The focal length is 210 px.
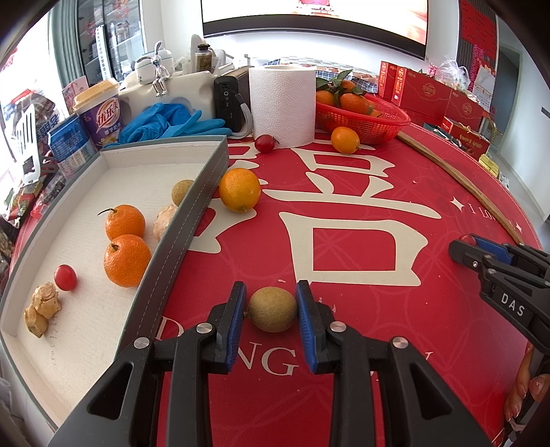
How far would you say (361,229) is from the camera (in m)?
0.143

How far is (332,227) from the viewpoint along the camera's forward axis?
145 millimetres

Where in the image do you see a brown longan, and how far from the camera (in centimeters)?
(273, 309), 9.4 centimeters

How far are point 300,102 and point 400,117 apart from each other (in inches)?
6.45

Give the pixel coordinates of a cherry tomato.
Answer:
(65, 276)

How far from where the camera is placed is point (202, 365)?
2.35 inches

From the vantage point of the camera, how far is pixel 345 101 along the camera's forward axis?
0.659ft

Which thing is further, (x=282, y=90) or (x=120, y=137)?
(x=120, y=137)

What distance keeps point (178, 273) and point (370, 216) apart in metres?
0.143

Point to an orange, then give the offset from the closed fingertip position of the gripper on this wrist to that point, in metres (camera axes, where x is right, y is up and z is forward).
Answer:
(239, 189), offset (-0.020, 0.065, 0.008)

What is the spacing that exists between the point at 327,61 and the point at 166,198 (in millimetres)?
1578

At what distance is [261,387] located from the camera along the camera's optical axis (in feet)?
0.272

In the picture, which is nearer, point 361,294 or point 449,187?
point 361,294

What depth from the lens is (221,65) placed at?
0.217 m

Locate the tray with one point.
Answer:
(179, 240)

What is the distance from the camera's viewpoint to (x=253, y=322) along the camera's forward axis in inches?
3.88

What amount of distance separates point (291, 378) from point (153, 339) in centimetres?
7.6

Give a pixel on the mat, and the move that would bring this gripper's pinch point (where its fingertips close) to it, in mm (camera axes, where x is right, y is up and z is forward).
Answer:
[361, 309], offset (52, -8, -24)

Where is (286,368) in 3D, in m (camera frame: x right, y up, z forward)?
(0.008, -0.066, 0.089)

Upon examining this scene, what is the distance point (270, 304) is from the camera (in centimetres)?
9.5

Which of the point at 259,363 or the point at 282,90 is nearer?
the point at 259,363

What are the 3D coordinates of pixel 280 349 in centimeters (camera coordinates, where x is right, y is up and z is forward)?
(0.5, -5.8, 9.6)
